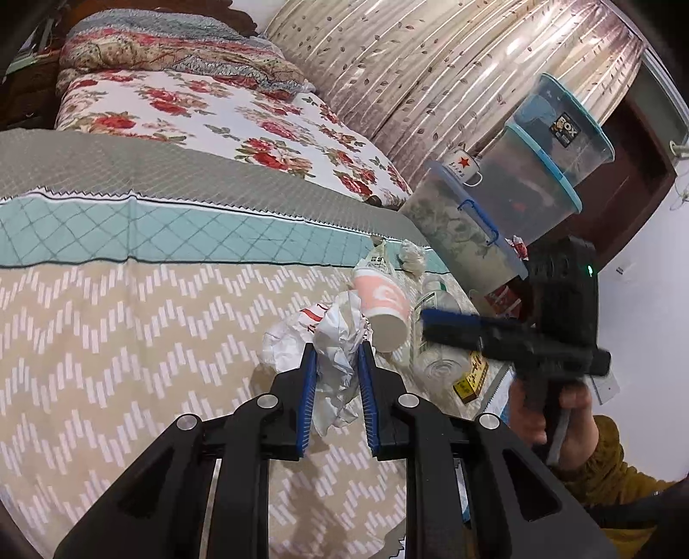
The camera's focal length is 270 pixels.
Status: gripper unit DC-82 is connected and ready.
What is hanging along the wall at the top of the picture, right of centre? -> A patterned curtain
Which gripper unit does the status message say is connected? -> The connected gripper unit is DC-82.
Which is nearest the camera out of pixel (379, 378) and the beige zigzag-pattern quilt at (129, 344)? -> pixel (379, 378)
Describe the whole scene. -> This is a bedroom with a flower-print bed at the back and a patterned cloth spread across the foreground. A gripper reaches in from the bottom toward some crumpled litter and a paper cup, while a person's hand holds another black gripper on the right. Storage boxes are stacked near the curtain.
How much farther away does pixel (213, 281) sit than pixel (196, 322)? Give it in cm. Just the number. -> 3.2
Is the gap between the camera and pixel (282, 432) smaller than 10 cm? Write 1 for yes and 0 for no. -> 1
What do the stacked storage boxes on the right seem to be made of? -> Clear plastic
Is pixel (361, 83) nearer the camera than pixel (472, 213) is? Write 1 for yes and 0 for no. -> 0
